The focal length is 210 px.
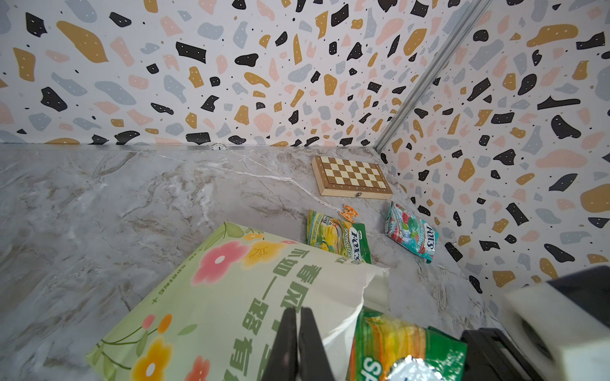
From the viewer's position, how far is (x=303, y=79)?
1.804ft

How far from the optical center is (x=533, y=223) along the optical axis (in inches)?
20.89

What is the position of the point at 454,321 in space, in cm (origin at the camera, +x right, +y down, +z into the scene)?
(36.2, 26.4, 50.5)

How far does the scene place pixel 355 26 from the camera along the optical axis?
49.9 centimetres

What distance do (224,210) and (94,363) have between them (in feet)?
0.96

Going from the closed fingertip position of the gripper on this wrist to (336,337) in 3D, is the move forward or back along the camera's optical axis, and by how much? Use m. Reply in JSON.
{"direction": "forward", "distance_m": 0.040}

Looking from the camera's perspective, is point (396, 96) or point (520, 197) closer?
point (520, 197)

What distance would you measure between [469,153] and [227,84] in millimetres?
689

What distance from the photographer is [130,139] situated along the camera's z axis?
19.61 inches

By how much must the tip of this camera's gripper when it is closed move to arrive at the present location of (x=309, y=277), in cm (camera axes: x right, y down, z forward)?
(0.8, 0.7, 8.1)

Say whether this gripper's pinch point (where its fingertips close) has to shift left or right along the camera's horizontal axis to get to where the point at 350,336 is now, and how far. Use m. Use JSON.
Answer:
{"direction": "right", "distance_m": 0.032}

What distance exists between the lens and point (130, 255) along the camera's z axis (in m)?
0.36

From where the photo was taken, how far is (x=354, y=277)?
6.59 inches

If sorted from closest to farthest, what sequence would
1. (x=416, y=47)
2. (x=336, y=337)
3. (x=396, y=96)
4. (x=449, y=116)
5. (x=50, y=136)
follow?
(x=336, y=337) < (x=50, y=136) < (x=416, y=47) < (x=449, y=116) < (x=396, y=96)

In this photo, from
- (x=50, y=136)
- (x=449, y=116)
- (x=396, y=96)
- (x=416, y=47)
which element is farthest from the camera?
(x=396, y=96)

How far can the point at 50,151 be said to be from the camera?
0.42 metres

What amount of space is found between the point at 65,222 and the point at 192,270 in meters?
0.30

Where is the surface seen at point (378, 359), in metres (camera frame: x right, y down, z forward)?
(0.050, 0.096, 0.139)

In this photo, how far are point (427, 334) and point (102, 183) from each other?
0.56 m

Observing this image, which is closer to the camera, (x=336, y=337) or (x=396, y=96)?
(x=336, y=337)

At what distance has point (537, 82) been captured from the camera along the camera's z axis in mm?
506

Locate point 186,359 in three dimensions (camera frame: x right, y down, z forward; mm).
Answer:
(-89, 115, 166)

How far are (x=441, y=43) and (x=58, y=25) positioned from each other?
2.780 feet

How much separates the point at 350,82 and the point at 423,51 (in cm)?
23.1

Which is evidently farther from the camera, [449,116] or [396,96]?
[396,96]

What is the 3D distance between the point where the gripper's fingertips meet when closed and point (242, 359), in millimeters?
88

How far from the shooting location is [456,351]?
0.456 feet
